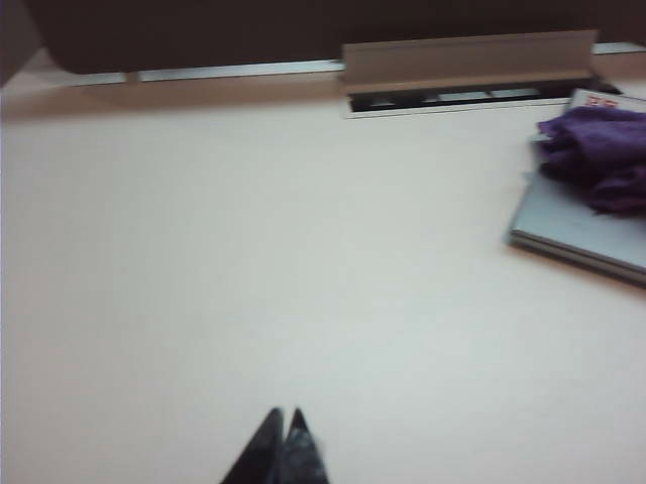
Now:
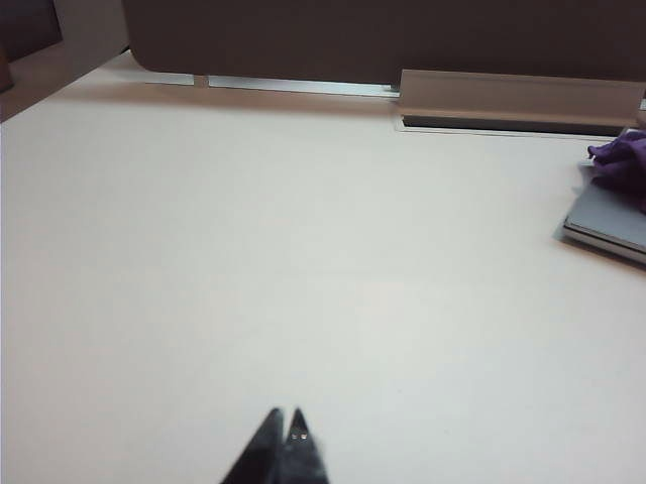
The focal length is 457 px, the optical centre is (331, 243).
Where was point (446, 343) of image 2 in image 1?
[400, 391]
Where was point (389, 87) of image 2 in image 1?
[332, 60]
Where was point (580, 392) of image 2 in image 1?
[526, 431]
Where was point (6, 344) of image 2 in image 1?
out of view
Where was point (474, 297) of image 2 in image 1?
[426, 330]
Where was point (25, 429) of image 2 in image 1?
out of view
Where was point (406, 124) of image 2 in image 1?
[353, 108]
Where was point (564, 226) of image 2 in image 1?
[512, 231]
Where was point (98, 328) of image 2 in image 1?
[56, 425]
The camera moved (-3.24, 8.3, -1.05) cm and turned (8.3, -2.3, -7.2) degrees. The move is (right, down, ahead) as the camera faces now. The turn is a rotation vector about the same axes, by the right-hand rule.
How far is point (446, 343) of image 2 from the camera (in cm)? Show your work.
Same point in image 1: (400, 391)
Lens distortion: small
With the camera's turn undone = (400, 391) rotated by (-8.3, 2.3, 7.2) degrees = (399, 479)
Shift in y = 479 - 343 = 136 px
Pixels from centre = 479 - 243 = 236 px
Depth = (focal length · move down - pixels from centre · move ahead) / shift = (457 · 8.3 - 236 · (-1.05)) / 136 = (3793.1 - (-247.8)) / 136 = 4040.9 / 136 = 29.7 cm
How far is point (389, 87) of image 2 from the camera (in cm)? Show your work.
Same point in image 1: (332, 60)
Lens distortion: small
With the camera's turn undone = (332, 60) rotated by (-8.3, 2.3, 7.2) degrees = (368, 135)
Shift in y = 135 - 87 = 48 px
Pixels from centre = 135 - 243 = -108 px
Depth = (focal length · move down - pixels from centre · move ahead) / shift = (457 · 8.3 - (-108) · (-1.05)) / 48 = (3793.1 - 113.4) / 48 = 3679.7 / 48 = 76.7 cm
